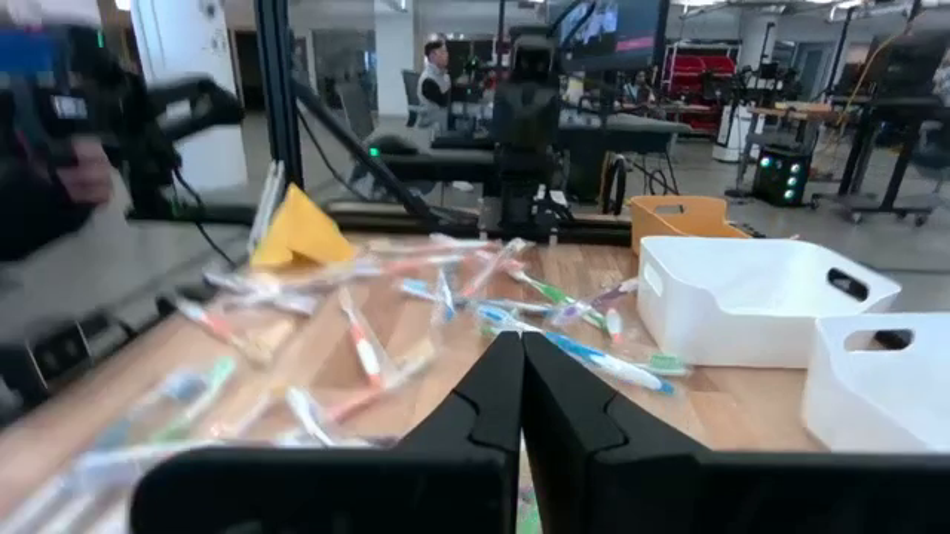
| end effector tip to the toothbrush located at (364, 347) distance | 0.34 m. |
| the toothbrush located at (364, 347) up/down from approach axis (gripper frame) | 0.16 m down. |
